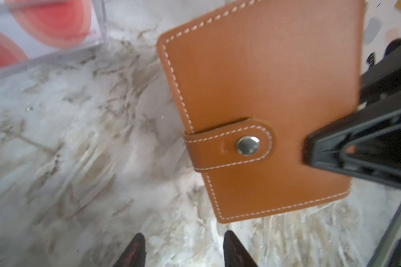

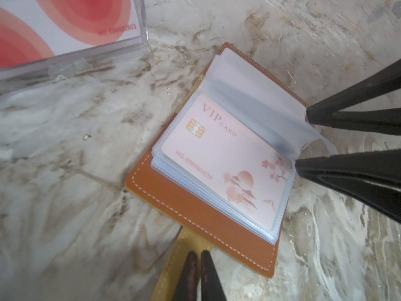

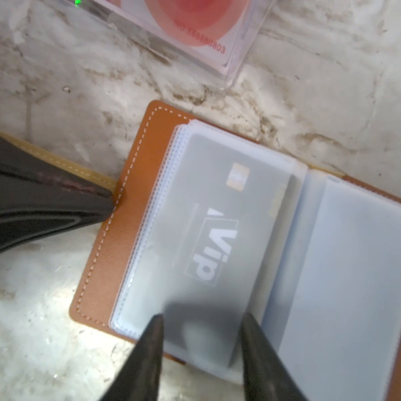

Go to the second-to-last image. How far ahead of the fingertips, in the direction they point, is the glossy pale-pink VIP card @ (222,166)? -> 40 millimeters.
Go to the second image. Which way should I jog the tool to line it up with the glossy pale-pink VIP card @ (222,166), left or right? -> Right.
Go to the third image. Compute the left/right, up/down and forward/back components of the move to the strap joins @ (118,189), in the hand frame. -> 38 millimeters left, 43 millimeters up and 36 millimeters forward.
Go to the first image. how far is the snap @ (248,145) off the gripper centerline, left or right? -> 31 millimeters right.
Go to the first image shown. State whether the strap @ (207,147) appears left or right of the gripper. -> Right.
